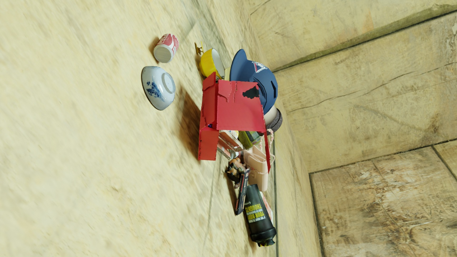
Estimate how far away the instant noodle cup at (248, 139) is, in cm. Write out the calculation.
Edges: (237, 138), (261, 138)
Actual size across the view ≈ 10.1 cm
Size in the image = 261 - 237 = 24 px
Focal length ≈ 330 px
Distance = focal length * actual size / size in the image = 330 * 10.1 / 24 = 138.9 cm
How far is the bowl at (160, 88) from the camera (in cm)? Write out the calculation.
Edges: (158, 66), (159, 110)
Actual size across the view ≈ 10.8 cm
Size in the image = sqrt((159 - 158)^2 + (110 - 66)^2) = 44 px
Distance = focal length * actual size / size in the image = 330 * 10.8 / 44 = 81.0 cm
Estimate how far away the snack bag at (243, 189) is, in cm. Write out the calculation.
Edges: (246, 169), (238, 214)
Actual size across the view ≈ 16.1 cm
Size in the image = sqrt((246 - 238)^2 + (214 - 169)^2) = 46 px
Distance = focal length * actual size / size in the image = 330 * 16.1 / 46 = 115.5 cm
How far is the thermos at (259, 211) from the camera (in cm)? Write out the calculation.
Edges: (247, 186), (267, 246)
Actual size across the view ≈ 23.2 cm
Size in the image = sqrt((267 - 247)^2 + (246 - 186)^2) = 63 px
Distance = focal length * actual size / size in the image = 330 * 23.2 / 63 = 121.5 cm
